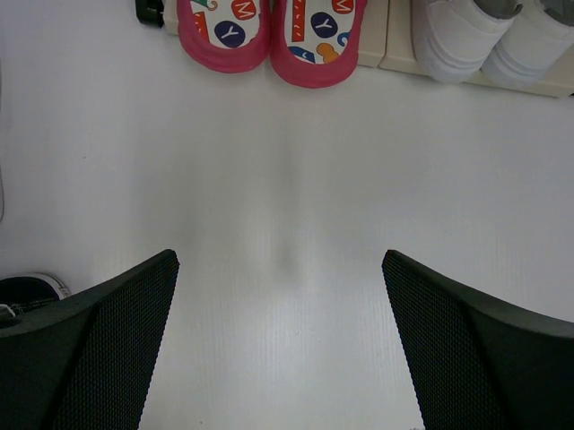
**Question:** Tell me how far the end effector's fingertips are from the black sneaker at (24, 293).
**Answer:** 10.3 inches

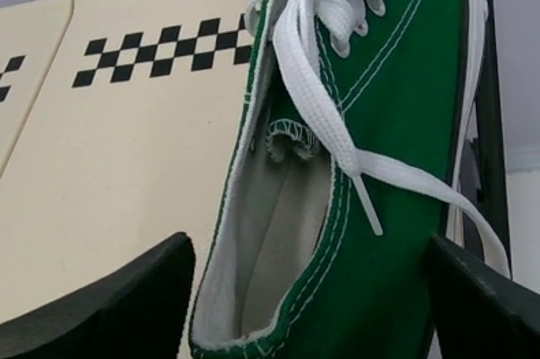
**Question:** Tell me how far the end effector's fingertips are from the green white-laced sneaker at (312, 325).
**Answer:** 1.4 inches

